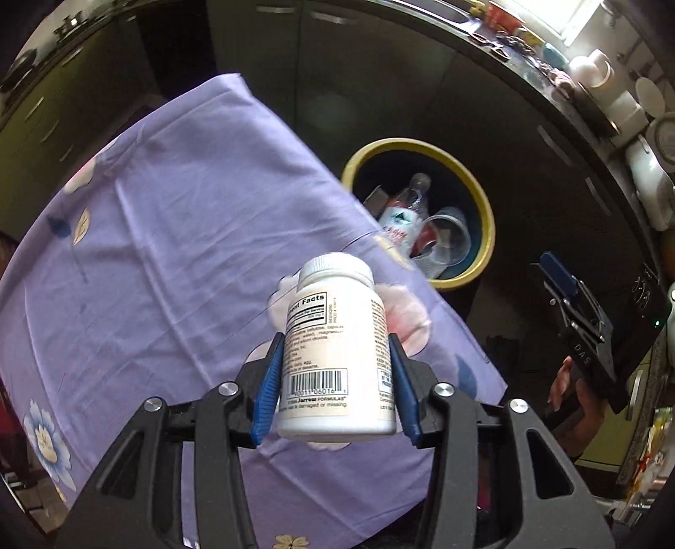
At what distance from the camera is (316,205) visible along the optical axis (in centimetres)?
24.6

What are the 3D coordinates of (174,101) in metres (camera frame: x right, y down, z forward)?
(-0.211, -0.230, 0.234)

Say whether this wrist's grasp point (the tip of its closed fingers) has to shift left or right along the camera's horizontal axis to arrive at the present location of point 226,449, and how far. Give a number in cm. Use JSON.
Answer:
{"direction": "left", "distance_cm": 2.7}

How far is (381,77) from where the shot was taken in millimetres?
513

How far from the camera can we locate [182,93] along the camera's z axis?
0.933 m

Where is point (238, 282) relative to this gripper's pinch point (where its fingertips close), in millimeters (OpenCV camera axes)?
(-84, -30, 88)

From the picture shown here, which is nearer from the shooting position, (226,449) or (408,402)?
(226,449)

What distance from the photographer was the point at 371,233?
25.0 cm

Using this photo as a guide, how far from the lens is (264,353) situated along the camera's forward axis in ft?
0.678

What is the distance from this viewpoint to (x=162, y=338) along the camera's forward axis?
195 millimetres

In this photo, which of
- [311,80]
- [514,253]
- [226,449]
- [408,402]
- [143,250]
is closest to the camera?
[226,449]

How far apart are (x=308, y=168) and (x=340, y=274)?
0.178 metres

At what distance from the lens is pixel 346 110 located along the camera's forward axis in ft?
2.221

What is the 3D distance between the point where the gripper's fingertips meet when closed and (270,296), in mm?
106

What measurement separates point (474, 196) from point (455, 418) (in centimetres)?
38.4

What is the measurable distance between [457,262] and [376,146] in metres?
0.208

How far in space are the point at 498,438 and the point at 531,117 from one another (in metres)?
0.635

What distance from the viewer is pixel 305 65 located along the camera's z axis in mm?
574

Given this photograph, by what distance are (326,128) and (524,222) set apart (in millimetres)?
725

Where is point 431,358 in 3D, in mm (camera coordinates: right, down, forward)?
(91, 76, 224)

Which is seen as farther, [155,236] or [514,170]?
[514,170]

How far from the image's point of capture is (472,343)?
25.6 centimetres

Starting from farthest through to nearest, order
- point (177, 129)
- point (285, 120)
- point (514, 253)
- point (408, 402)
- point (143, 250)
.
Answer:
point (285, 120) → point (514, 253) → point (177, 129) → point (143, 250) → point (408, 402)

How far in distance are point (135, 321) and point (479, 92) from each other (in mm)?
720

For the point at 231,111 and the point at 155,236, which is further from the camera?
the point at 231,111

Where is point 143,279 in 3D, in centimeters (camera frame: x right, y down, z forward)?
(-18.7, 0.3, 20.4)

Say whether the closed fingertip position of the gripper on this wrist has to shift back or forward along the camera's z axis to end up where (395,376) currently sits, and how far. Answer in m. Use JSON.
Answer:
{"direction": "back", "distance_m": 0.038}
